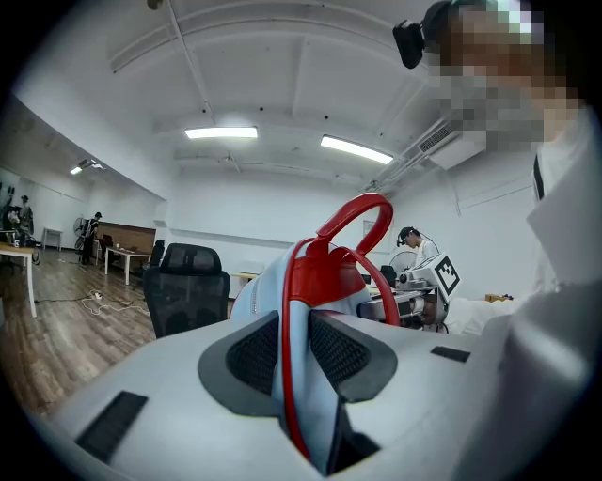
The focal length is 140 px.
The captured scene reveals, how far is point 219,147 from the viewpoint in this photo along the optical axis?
8.520ft

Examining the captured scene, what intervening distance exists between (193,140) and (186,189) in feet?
3.987

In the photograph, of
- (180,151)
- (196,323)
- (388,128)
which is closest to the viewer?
(196,323)

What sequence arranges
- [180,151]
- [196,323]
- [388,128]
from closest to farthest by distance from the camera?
[196,323], [388,128], [180,151]

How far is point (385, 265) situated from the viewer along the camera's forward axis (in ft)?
10.737

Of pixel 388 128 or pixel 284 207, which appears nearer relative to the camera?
pixel 388 128

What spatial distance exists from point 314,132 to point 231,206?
7.613 feet

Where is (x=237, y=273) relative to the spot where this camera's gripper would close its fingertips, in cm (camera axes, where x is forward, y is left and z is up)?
(245.2, 120.7, -59.0)

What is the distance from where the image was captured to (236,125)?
6.793 feet

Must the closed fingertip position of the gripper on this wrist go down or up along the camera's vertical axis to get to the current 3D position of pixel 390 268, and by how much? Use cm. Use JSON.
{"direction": "down", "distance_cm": 61.4}

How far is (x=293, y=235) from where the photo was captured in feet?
10.431

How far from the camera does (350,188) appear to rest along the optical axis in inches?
136.07

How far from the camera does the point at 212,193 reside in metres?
3.000

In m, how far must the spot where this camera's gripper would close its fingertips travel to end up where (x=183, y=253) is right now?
0.883

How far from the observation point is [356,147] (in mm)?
1840

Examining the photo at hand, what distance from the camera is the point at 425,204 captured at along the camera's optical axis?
2.410 m

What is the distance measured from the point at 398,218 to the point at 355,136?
2278mm

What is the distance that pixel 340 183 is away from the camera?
3426mm

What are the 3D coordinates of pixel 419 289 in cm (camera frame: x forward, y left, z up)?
(17.1, -18.0, -7.5)

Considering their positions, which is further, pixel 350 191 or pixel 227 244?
pixel 350 191

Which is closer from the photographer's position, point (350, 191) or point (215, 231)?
point (215, 231)

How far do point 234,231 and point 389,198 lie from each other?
412.6 centimetres

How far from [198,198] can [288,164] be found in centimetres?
228.5

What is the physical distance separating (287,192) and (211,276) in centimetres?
280.4

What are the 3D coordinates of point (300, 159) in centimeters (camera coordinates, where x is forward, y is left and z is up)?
(288.4, -1.5, 180.5)

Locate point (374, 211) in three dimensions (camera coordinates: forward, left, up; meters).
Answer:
(3.462, -1.985, 0.762)

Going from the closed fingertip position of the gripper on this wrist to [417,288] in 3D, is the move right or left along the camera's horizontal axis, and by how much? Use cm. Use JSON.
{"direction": "right", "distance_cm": 17.3}
